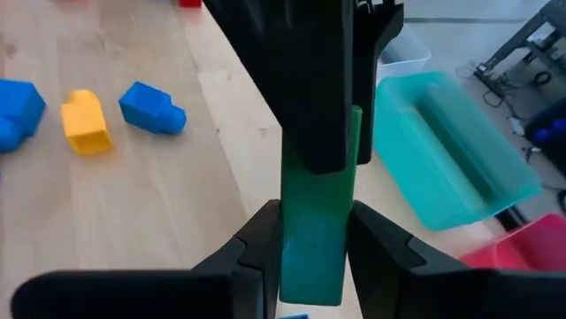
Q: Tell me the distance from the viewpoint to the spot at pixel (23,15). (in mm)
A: It's 329mm away.
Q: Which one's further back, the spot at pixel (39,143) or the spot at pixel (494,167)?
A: The spot at pixel (494,167) lies farther out.
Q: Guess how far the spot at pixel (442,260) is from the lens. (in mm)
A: Close to 63mm.
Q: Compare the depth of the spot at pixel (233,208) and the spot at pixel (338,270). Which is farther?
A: The spot at pixel (233,208), by depth.
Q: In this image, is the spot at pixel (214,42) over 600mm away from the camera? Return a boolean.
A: false
